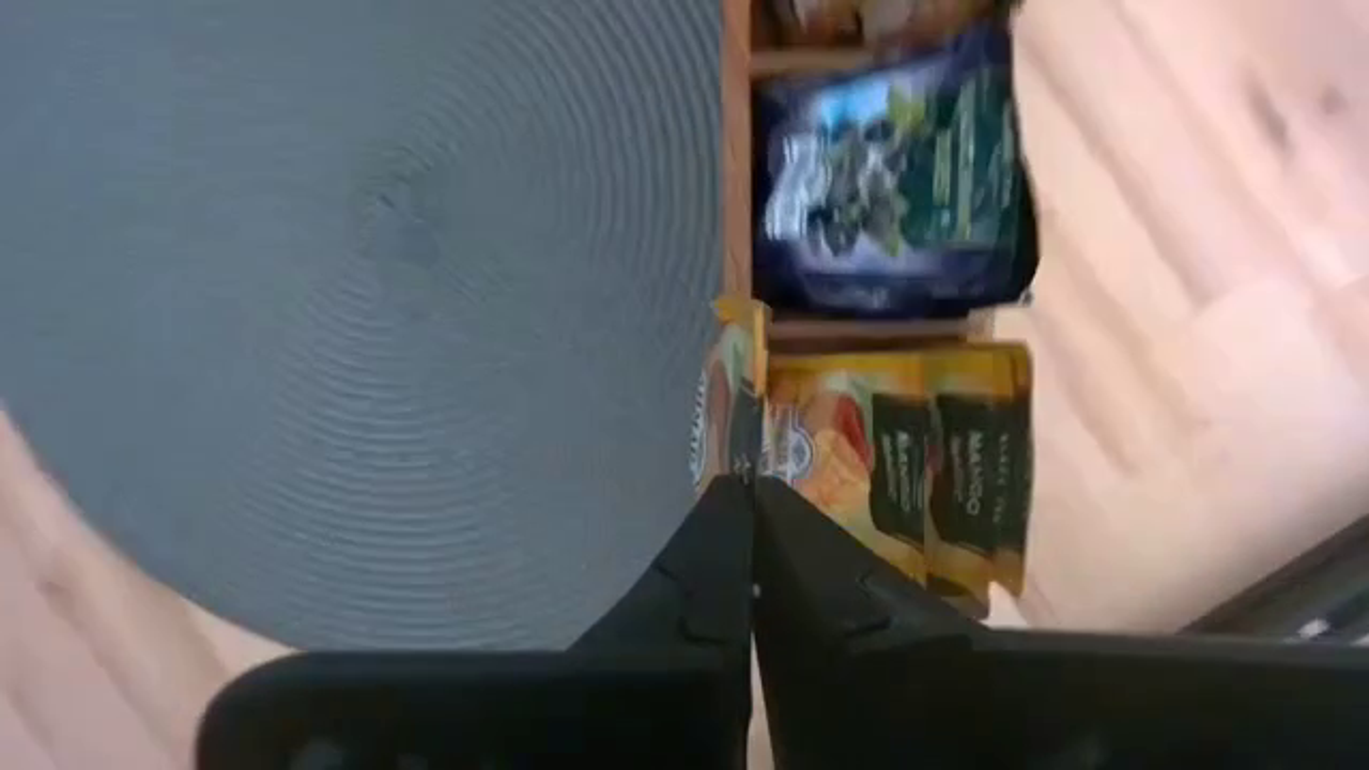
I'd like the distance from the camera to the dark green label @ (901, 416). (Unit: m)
0.194 m
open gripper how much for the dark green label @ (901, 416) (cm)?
1.4 cm
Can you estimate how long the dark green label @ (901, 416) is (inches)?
1.5 in
